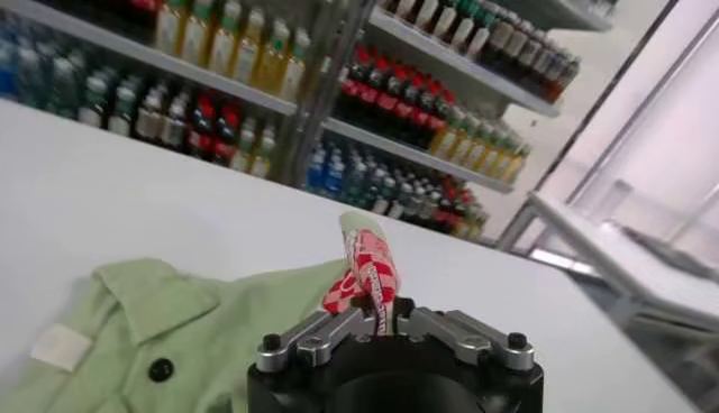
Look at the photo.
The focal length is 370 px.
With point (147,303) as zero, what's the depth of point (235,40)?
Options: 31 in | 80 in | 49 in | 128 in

31 in

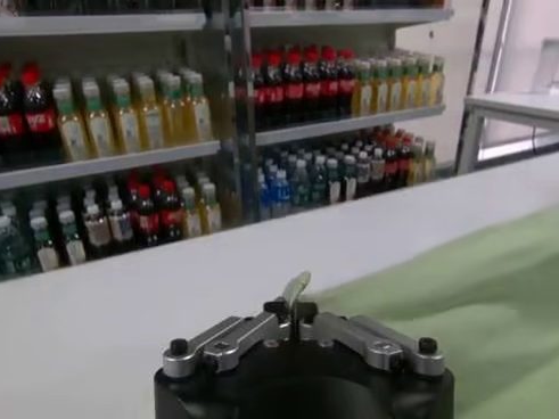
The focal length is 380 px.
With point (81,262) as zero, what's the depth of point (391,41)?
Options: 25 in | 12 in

25 in

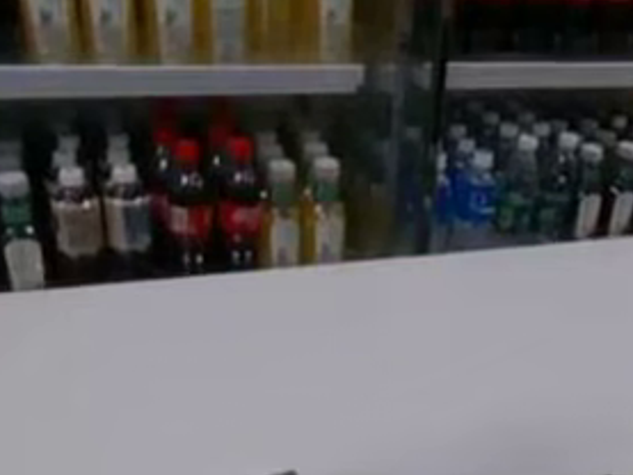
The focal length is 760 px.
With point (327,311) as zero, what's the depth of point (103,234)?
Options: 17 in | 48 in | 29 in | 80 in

29 in

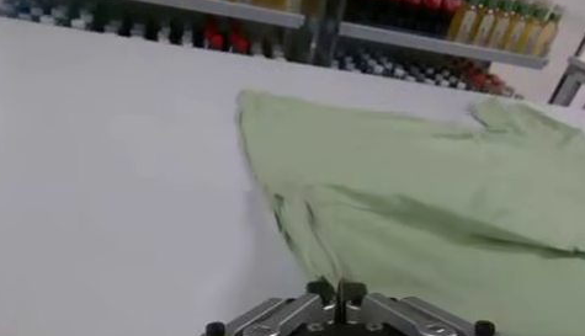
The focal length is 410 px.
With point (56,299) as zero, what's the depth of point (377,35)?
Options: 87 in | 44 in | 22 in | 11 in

44 in

